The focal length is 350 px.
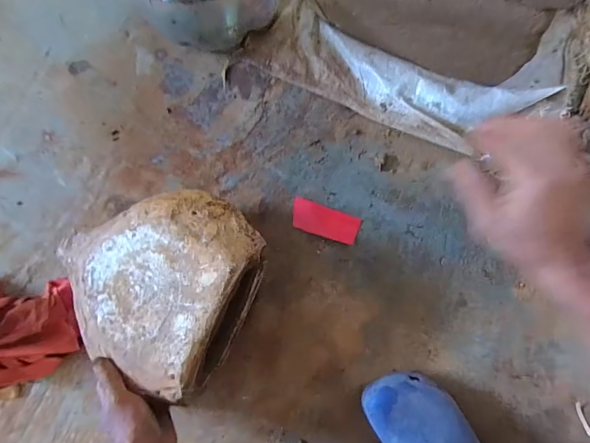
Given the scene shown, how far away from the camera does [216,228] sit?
45.6cm

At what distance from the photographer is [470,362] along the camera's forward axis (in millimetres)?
491

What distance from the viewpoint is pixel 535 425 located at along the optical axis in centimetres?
46.4

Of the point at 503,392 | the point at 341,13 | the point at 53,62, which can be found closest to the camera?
the point at 503,392

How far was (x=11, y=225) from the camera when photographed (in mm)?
610

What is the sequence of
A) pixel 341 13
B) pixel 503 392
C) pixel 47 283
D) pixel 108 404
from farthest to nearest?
pixel 47 283 > pixel 341 13 > pixel 503 392 > pixel 108 404

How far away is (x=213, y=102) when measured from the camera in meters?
0.60

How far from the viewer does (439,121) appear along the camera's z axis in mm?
535

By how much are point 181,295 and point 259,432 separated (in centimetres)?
24.9

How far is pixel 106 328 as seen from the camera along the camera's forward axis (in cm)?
45.8

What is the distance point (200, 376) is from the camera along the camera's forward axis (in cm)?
45.1

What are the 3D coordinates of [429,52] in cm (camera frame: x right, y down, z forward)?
(20.6, -25.8, 51.7)

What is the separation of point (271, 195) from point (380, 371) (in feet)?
1.03

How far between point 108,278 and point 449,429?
0.48 metres

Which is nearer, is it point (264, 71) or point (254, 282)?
point (254, 282)

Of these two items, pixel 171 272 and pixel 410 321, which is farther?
pixel 410 321

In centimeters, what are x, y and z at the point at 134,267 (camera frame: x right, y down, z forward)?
(-20.0, 5.7, 45.8)

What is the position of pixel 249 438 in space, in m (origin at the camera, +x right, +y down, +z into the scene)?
(-0.066, 0.319, 0.521)

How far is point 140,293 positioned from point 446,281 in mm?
424

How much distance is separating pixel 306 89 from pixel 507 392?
554 millimetres

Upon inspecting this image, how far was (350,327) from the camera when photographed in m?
0.52

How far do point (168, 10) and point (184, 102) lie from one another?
14.2cm
